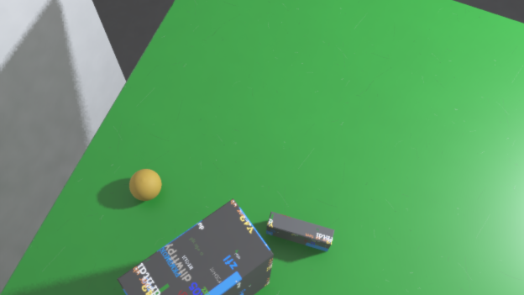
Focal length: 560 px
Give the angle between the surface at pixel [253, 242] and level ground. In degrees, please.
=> 0
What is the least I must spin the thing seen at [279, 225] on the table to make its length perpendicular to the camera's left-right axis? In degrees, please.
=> 76
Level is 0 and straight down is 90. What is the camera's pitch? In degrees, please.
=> 68
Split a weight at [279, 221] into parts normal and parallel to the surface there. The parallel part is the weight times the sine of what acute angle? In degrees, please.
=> 0
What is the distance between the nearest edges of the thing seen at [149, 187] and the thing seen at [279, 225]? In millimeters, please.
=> 108
